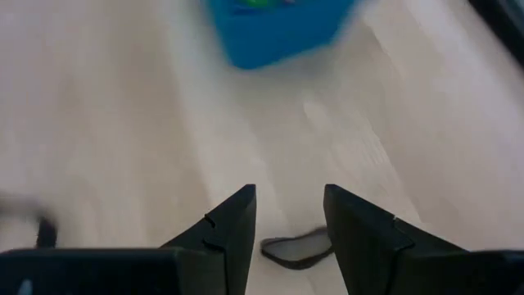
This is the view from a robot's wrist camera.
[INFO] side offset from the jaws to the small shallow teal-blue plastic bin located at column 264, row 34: Left: 1 centimetre.
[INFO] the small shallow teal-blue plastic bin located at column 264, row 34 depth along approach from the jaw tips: 11 centimetres.
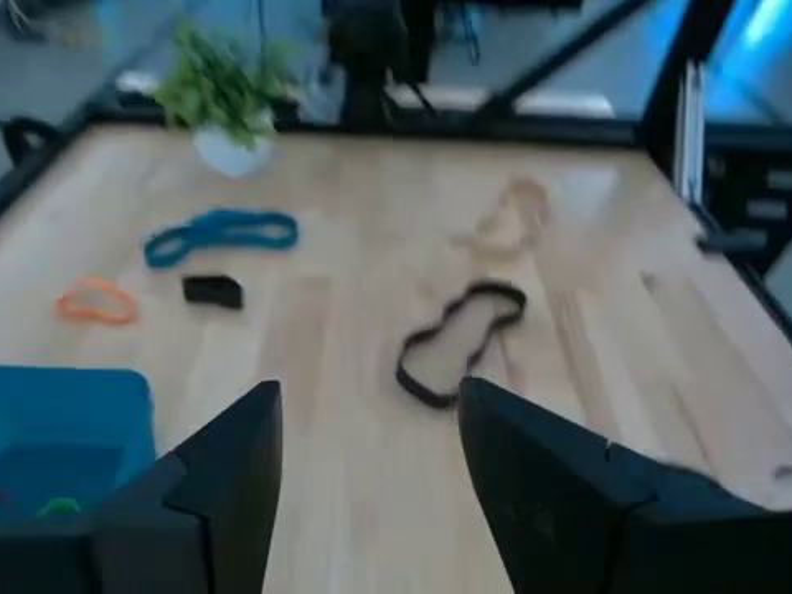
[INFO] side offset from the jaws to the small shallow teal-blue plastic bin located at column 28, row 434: Left: 20 centimetres.
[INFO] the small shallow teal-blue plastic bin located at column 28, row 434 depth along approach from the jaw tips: 20 centimetres.
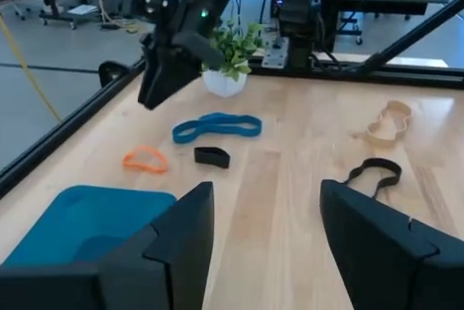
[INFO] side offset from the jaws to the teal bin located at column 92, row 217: Left: 17 centimetres.
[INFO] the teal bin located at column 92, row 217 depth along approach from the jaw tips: 20 centimetres.
